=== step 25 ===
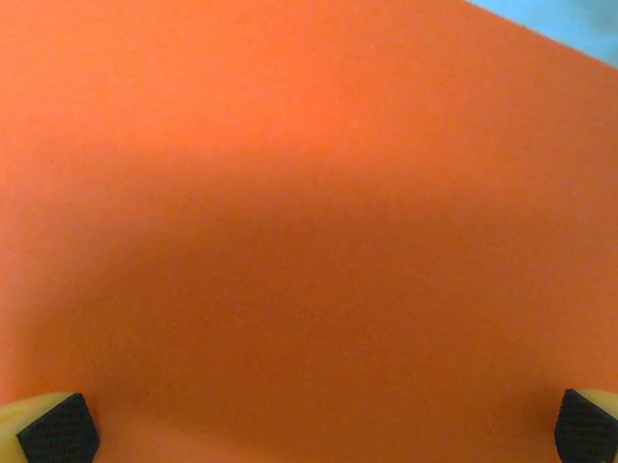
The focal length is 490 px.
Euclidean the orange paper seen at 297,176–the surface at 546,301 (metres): 0.053
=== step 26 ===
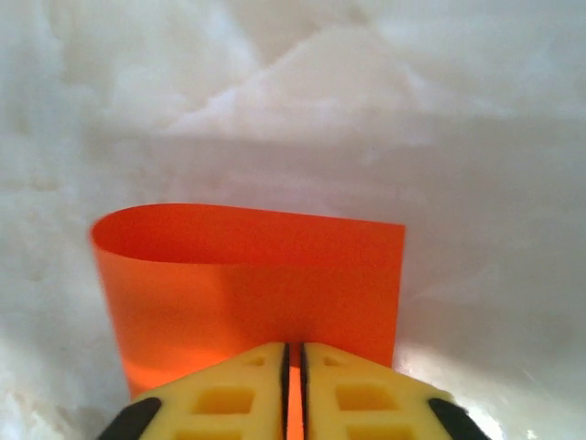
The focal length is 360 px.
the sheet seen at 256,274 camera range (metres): 0.098
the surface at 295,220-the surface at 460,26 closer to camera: surface at 460,26
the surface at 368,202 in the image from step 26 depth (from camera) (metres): 0.099
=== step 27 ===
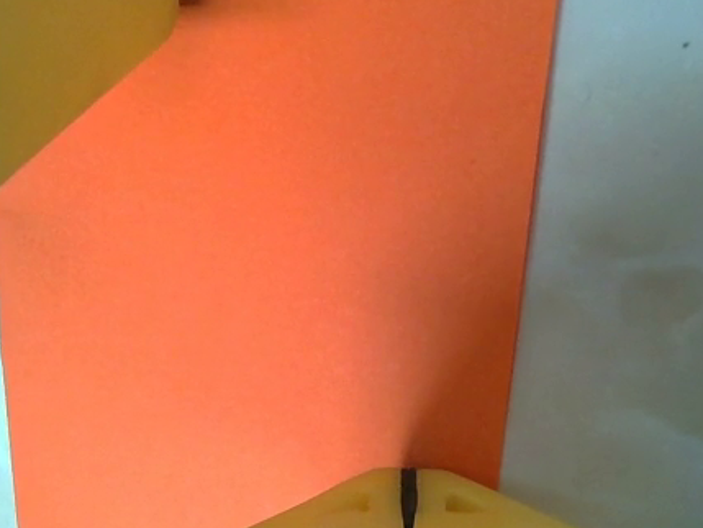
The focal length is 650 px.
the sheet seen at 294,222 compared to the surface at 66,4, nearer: surface at 66,4
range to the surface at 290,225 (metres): 0.092
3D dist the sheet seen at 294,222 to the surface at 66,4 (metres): 0.038
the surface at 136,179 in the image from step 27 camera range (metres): 0.105
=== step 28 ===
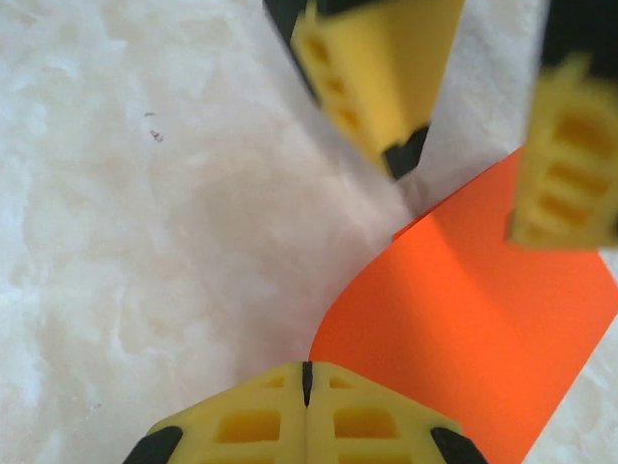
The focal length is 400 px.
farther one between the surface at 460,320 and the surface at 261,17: surface at 261,17
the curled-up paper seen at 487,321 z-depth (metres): 0.166
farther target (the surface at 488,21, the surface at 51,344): surface at 488,21
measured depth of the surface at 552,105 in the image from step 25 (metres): 0.087
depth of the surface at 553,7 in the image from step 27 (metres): 0.068
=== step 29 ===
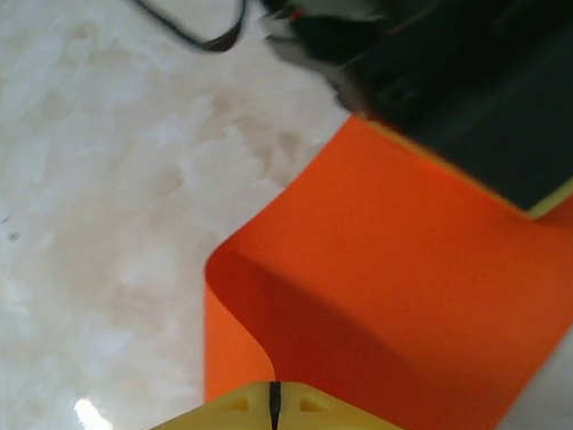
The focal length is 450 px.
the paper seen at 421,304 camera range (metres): 0.137
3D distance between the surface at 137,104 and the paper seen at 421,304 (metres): 0.145
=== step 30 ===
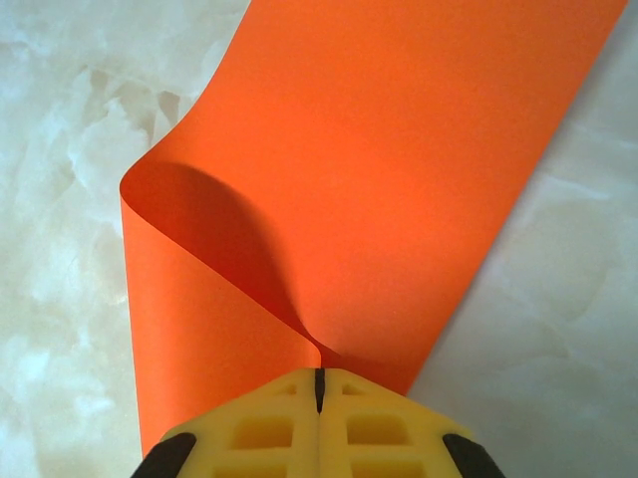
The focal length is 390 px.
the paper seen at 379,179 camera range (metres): 0.097
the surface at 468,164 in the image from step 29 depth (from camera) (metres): 0.095
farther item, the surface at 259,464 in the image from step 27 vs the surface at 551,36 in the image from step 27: surface at 259,464 in the image from step 27
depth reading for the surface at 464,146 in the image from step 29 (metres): 0.093
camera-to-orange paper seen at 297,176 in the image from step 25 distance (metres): 0.088
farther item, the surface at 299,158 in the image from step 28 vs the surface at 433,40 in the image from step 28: surface at 299,158 in the image from step 28
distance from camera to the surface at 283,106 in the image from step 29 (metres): 0.181
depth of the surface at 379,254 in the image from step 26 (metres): 0.096
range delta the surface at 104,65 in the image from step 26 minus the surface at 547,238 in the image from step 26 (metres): 0.048
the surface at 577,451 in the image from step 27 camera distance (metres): 0.079
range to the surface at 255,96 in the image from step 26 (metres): 0.108
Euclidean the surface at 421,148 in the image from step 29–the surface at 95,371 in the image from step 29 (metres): 0.130
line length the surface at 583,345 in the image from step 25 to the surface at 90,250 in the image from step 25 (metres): 0.094
